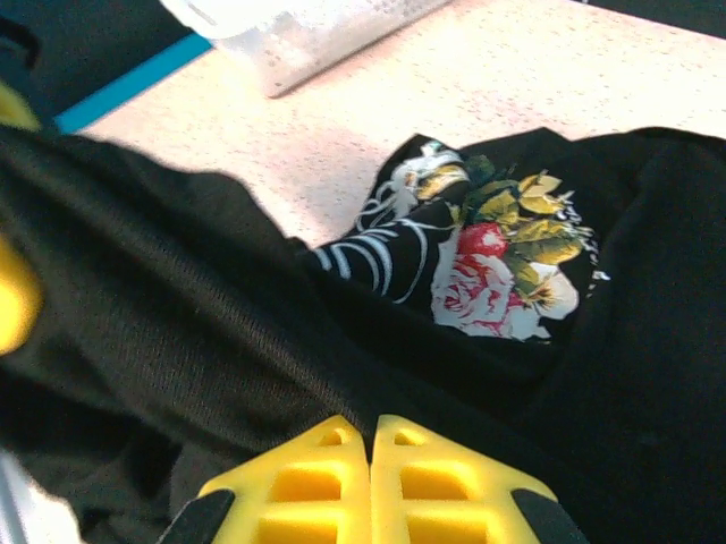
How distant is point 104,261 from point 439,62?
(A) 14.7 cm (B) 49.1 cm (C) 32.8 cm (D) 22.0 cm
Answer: (B)
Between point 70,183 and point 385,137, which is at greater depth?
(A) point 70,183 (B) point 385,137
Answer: (B)
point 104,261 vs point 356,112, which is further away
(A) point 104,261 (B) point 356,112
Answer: (B)
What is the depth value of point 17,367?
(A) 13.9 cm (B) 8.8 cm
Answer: (B)
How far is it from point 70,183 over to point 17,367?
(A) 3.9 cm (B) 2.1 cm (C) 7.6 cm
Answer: (A)
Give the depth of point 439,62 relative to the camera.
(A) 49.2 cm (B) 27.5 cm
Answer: (A)
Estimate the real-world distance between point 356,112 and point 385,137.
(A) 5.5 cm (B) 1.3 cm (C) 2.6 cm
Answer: (A)
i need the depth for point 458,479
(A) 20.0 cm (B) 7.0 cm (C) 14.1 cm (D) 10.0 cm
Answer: (B)
